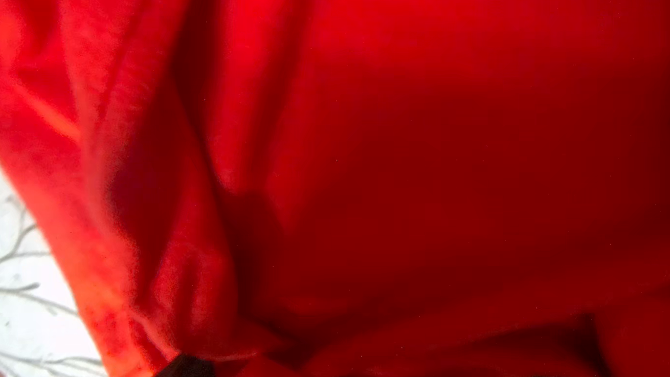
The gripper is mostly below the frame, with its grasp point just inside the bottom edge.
How much does the wrist need to advance for the fingertips to be even with the cloth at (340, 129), in centimeters? Number only.
1.1

Please give the horizontal and the vertical move that line up the jaws with the cloth. Use centimeters. Number only. Use signs: + is right and up.
-0.4, 6.2

